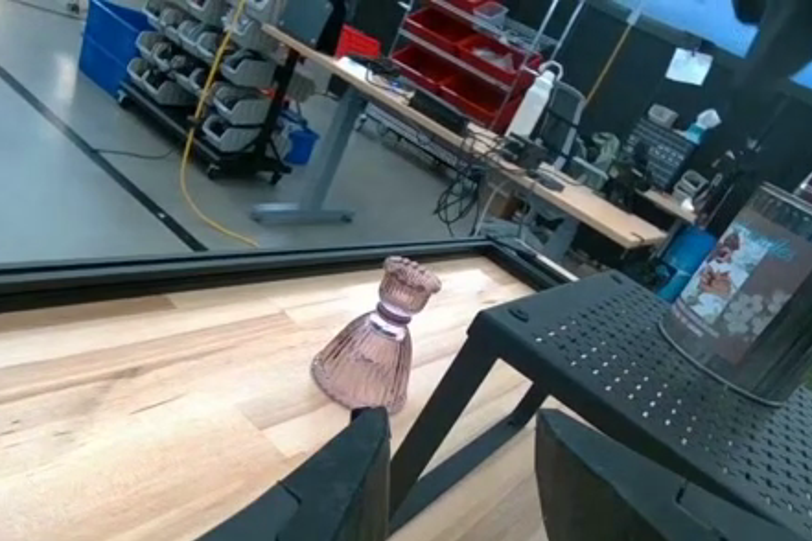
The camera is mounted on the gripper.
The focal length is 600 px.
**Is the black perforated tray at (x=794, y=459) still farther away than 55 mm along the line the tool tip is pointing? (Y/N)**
Y.

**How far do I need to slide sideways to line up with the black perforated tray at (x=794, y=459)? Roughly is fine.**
Right: 6 in.

